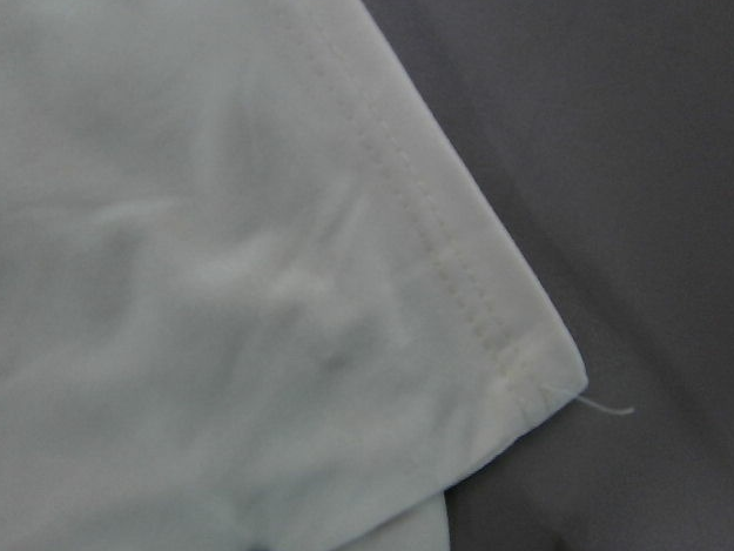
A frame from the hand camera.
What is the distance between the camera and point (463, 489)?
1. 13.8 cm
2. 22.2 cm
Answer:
1.
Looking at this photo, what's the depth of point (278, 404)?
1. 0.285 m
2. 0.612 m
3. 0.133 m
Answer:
3.
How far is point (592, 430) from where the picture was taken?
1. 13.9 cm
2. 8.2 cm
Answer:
1.
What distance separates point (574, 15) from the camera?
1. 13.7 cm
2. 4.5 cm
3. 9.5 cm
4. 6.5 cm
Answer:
1.
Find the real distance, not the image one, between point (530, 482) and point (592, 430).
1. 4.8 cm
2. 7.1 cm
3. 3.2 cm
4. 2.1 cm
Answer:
4.
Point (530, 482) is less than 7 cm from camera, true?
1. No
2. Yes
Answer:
1.
